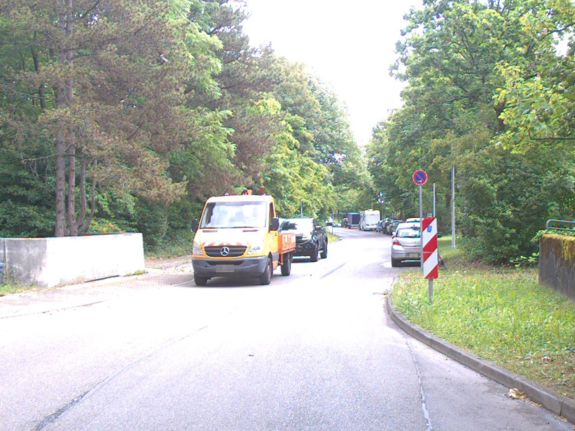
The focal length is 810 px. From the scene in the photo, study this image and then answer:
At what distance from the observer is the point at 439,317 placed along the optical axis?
469 inches

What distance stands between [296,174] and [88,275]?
3472 centimetres

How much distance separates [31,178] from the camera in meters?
29.2

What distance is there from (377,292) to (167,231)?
1897 cm

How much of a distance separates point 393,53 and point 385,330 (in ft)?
52.2

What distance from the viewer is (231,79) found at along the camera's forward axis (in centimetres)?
3752

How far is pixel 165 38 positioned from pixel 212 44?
7.75 m

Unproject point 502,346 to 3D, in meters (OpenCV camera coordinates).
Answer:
(2.51, 1.46, 9.27)

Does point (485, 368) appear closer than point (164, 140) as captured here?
Yes

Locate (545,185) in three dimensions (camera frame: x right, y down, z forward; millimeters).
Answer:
(7130, -801, 21902)

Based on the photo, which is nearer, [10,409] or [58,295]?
[10,409]

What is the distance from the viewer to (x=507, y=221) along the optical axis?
75.7 feet

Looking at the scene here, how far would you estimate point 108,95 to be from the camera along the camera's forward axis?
2535 centimetres

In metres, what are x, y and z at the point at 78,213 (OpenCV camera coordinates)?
(-7.19, -0.07, 28.88)

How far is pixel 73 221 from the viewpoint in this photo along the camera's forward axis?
25733 mm

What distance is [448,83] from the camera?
27614 mm

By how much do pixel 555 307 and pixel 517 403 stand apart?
17.8 feet

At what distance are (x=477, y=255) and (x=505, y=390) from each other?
18460mm

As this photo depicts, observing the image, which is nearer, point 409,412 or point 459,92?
point 409,412

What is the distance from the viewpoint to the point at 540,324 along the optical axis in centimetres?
1048

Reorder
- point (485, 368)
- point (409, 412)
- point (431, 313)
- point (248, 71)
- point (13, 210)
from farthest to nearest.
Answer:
point (248, 71), point (13, 210), point (431, 313), point (485, 368), point (409, 412)

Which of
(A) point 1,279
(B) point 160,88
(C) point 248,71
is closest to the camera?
(A) point 1,279

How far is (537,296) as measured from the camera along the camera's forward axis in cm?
1350
